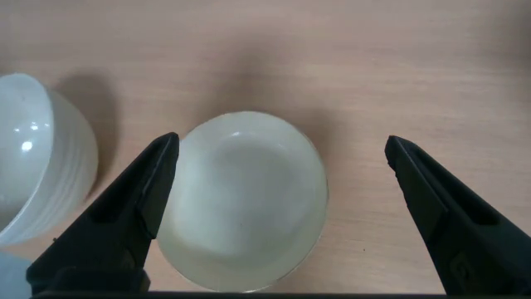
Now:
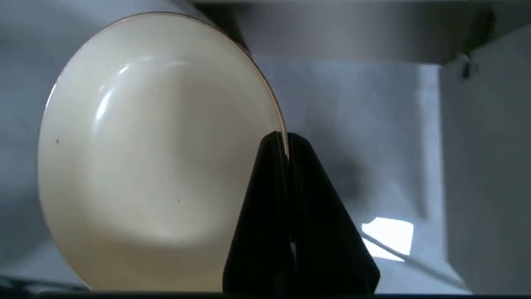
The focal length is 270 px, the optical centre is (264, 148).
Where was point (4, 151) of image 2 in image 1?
out of view
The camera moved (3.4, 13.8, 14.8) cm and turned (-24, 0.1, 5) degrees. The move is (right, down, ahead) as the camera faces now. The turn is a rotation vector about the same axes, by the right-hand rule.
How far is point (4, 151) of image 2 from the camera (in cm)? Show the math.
Match in image 1: out of view, so can't triangulate
Depth by eye ≈ 55.5 cm
